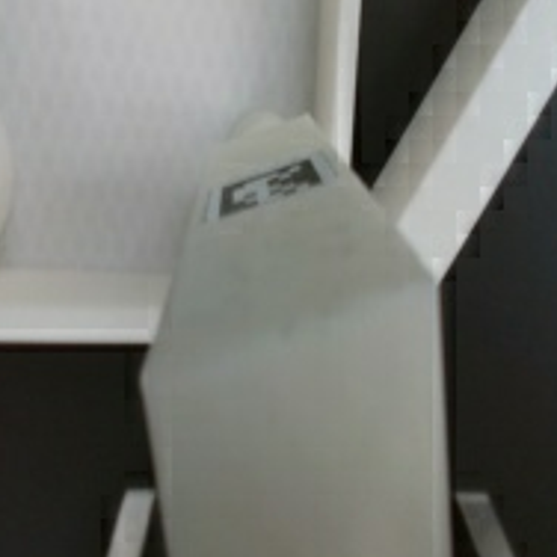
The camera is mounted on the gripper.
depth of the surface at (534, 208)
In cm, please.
Looks like 19.4 cm.
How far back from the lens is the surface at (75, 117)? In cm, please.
It's about 16.1 cm away.
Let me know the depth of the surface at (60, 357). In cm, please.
The depth is 17.1 cm.
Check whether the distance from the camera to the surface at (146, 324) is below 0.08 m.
No
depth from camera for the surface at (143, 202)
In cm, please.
It's about 16.8 cm away.
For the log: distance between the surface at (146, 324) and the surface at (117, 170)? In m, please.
About 0.033 m apart.
